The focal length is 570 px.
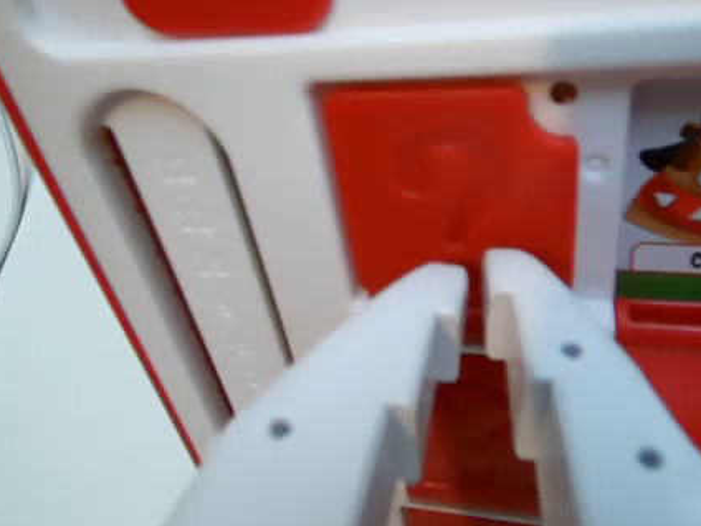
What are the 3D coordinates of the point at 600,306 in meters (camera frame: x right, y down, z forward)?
(0.031, 0.006, 0.070)

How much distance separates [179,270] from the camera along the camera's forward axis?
88 millimetres

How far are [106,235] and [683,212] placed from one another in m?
0.076

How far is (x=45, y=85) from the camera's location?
0.233 ft

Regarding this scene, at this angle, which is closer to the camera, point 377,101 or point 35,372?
point 377,101

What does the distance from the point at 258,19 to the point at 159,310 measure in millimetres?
51

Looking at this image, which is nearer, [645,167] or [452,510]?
[645,167]

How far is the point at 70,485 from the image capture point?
0.187 m

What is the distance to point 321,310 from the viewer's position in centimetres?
8.2

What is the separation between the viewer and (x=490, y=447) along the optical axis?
0.089m

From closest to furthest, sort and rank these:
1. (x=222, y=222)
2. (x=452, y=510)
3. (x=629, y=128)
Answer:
(x=629, y=128), (x=222, y=222), (x=452, y=510)

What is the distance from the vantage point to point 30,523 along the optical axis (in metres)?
0.189

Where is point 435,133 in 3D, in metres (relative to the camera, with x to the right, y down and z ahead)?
(0.009, -0.014, 0.061)

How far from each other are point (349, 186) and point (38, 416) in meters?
0.167

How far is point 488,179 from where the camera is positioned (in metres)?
0.063

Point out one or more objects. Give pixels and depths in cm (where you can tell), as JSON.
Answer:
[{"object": "thin wire", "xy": [9, 239]}, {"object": "pale table", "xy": [2, 490], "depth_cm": 19.5}, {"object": "white plastic toy board", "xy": [432, 19], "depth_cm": 5.4}]

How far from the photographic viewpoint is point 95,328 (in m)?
0.193
